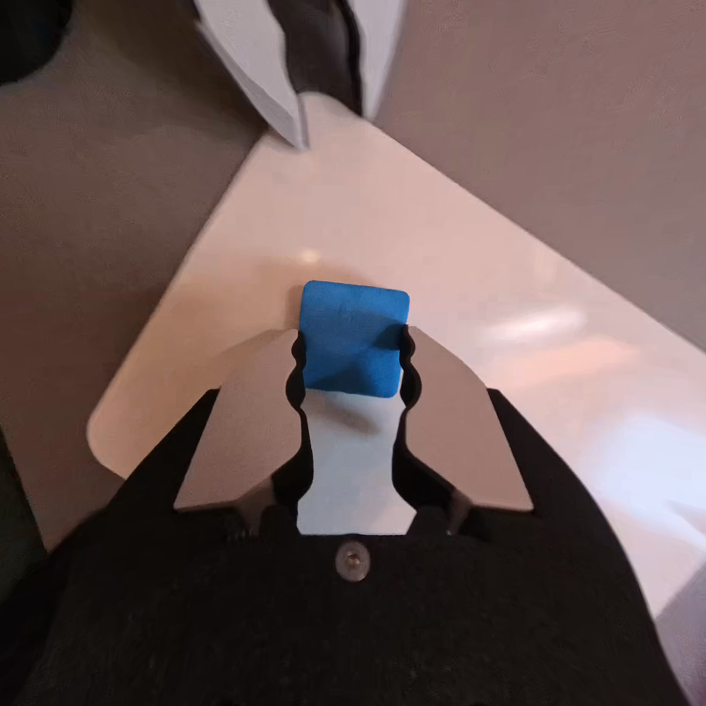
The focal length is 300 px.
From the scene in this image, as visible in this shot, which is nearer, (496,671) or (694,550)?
(496,671)

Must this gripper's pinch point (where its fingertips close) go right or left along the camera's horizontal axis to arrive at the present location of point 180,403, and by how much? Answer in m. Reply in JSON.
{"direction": "left", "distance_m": 0.094}

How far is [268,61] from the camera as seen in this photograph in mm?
111

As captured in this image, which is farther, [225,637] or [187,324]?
[187,324]

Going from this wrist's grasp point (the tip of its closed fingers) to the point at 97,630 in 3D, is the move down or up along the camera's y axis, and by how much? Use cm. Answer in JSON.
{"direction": "down", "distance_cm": 5.0}

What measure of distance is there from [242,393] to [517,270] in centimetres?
14.3

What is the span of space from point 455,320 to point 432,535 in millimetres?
117

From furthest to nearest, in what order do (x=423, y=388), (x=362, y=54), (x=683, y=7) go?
(x=683, y=7) > (x=362, y=54) > (x=423, y=388)

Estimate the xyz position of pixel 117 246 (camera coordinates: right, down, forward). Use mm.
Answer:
(-125, -57, 158)

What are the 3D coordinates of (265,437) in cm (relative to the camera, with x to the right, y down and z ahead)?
(-2.2, 2.2, 7.6)

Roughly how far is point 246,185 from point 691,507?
11.36 inches

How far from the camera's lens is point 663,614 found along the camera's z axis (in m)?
0.163

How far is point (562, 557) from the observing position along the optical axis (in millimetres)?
53

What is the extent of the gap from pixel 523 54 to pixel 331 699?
0.760ft

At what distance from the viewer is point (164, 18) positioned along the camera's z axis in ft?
0.485

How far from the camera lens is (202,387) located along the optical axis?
16.1cm

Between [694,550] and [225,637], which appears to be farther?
[694,550]

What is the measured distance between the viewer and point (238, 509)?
0.062 metres

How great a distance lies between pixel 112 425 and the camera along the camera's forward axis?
165 millimetres

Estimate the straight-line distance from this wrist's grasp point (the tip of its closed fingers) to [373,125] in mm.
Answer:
106

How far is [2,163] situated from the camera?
15.6cm

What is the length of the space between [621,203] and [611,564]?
0.170 meters

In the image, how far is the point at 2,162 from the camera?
0.156 metres

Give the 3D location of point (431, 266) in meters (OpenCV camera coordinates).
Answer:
(0.040, -0.045, 0.152)

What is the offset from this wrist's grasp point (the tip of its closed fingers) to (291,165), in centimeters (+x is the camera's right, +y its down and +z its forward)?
(-3.1, -8.7, 0.6)

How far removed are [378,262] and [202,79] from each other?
0.419ft

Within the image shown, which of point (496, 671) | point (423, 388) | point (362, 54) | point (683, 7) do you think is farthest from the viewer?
point (683, 7)
